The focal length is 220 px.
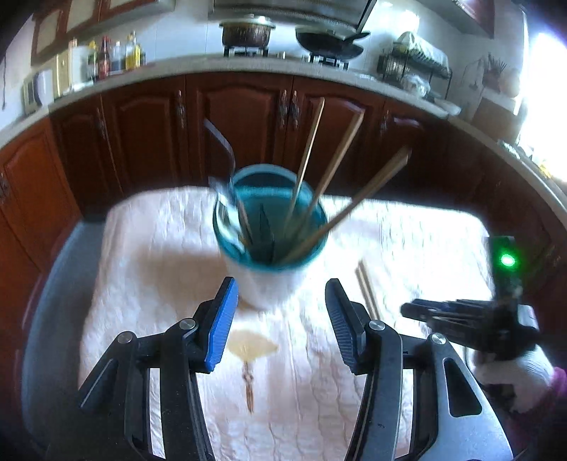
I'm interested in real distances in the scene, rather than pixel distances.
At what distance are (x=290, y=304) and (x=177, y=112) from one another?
2.622 ft

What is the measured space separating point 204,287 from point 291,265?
0.146 m

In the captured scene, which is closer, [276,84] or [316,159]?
[276,84]

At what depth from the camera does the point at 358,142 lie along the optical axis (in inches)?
33.86

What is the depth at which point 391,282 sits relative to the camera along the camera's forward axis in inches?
12.65

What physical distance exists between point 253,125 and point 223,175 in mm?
260

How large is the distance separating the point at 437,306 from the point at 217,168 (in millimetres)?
905

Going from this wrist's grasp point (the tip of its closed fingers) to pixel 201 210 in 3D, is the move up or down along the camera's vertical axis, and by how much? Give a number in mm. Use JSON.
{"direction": "up", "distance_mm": 68}

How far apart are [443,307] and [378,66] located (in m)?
1.508

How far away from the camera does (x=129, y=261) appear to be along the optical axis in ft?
0.870

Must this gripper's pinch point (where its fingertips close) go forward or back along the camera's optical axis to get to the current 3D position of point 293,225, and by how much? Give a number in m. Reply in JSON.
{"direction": "forward", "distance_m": 0.130}

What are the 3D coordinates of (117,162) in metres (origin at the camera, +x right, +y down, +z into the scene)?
(-0.751, -0.320, 0.768)

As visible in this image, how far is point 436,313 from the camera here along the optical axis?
0.559 feet

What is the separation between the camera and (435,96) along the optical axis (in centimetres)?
86.0

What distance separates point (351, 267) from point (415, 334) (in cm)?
15.3

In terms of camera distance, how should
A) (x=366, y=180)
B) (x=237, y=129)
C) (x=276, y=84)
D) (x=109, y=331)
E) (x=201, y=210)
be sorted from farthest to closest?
1. (x=366, y=180)
2. (x=237, y=129)
3. (x=276, y=84)
4. (x=201, y=210)
5. (x=109, y=331)

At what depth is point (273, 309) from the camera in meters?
0.273

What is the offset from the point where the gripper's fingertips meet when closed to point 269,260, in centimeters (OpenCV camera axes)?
(-1.2, -0.2, 12.4)

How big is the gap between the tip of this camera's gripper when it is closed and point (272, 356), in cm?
14.9

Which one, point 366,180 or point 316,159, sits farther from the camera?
point 366,180

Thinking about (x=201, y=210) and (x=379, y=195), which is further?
(x=379, y=195)

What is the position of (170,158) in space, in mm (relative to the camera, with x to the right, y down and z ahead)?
(-472, -313, 816)

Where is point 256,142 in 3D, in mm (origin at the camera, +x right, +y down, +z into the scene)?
(-95, -362, 828)

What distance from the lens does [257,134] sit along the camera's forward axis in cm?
80.5

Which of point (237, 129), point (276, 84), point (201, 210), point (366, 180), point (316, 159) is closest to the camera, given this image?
point (201, 210)

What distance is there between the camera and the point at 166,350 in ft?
0.199

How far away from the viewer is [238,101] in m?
0.698
